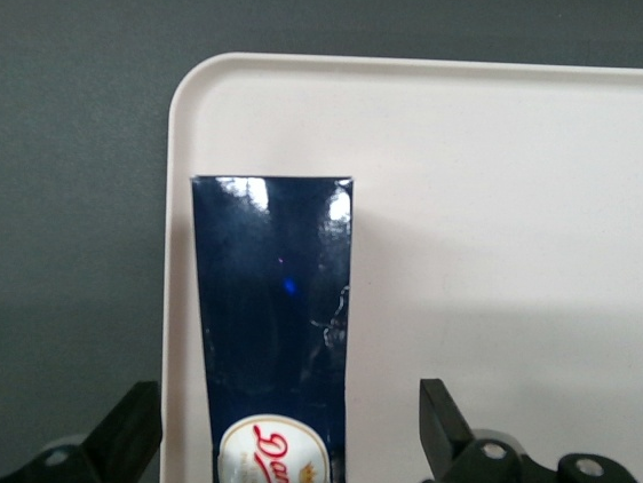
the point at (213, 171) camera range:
19.9 centimeters
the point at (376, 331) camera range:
20.5 centimeters
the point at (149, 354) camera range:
21.0 centimeters
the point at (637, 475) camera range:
21.2 centimeters
